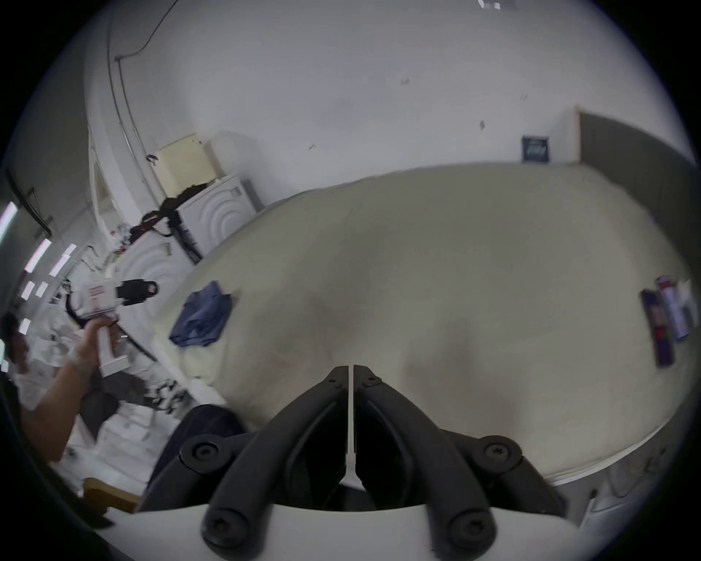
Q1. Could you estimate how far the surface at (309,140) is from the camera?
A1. 107.5 cm

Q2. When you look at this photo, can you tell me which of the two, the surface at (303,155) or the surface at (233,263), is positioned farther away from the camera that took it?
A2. the surface at (303,155)

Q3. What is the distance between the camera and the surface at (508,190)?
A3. 49.4 cm

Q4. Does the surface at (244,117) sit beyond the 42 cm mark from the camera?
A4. yes

